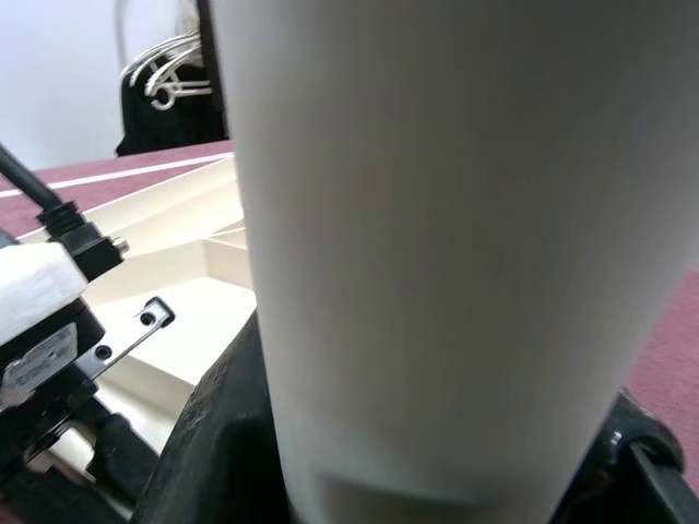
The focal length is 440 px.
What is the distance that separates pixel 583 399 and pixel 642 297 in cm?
1.5

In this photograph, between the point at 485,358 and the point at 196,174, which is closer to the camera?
the point at 485,358

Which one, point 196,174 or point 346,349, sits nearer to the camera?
point 346,349

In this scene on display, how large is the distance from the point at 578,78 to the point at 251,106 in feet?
0.11

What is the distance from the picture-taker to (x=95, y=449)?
6.68 inches

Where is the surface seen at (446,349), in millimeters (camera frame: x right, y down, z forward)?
(11, 11, 51)

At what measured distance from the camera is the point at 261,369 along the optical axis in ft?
0.20

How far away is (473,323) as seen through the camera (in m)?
0.05

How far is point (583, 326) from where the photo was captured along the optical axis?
0.167 ft

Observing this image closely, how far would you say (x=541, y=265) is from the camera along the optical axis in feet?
0.15

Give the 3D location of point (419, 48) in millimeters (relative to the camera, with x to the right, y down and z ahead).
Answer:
(6, -20, 41)

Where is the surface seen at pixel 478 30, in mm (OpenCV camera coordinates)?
(11, -21, 40)

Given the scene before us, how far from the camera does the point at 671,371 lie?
25.3cm

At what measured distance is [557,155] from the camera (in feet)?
0.14

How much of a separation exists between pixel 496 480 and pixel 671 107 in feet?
0.16

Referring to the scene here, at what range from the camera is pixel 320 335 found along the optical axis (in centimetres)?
5.5

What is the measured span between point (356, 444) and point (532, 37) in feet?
0.17

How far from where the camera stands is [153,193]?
0.41 m

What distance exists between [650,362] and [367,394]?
272 mm

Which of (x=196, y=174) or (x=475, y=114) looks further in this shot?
(x=196, y=174)

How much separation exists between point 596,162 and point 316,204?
29 millimetres
